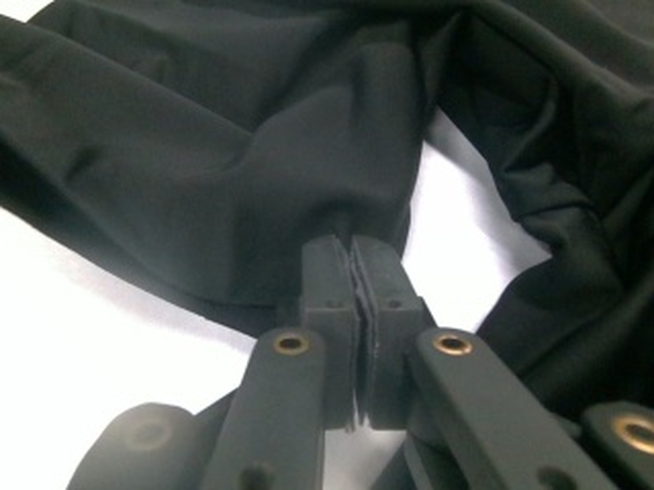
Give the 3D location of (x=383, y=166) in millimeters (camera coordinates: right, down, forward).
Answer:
(13, -18, 103)

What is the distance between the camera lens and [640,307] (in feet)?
0.30

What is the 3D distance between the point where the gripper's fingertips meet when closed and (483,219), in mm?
47

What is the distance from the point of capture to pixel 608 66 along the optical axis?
0.490 ft

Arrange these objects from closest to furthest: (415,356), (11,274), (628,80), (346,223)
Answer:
1. (415,356)
2. (346,223)
3. (11,274)
4. (628,80)

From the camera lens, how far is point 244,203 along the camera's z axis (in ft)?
0.31

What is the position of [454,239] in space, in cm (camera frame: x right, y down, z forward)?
(3.6, -0.1, 12.7)

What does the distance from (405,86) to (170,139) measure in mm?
60

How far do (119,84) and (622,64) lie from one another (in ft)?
0.51

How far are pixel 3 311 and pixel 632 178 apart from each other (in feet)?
0.53

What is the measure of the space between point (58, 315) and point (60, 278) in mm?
11

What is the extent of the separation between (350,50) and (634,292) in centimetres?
8.9

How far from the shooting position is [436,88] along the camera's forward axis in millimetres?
113

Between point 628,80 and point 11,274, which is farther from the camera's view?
point 628,80

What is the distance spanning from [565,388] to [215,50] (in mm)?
121

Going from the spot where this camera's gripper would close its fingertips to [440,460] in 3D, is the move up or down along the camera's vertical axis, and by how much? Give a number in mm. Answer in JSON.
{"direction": "down", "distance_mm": 25}

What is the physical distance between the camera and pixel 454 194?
0.13 meters

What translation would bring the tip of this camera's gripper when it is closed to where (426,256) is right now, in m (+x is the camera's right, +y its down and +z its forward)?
(0.024, -0.003, 0.012)

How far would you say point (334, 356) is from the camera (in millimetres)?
74

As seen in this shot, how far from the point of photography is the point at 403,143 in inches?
4.15

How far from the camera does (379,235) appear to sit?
10.0 cm

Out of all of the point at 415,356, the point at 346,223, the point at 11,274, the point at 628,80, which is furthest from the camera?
the point at 628,80

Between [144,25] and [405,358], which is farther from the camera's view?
[144,25]

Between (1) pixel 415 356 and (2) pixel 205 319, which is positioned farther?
(2) pixel 205 319

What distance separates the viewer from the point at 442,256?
0.409 ft

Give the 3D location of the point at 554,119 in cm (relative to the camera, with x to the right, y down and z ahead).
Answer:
(5.7, -3.1, 11.3)

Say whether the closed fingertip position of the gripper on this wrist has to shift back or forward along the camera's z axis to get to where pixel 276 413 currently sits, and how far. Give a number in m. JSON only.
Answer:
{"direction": "back", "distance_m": 0.059}
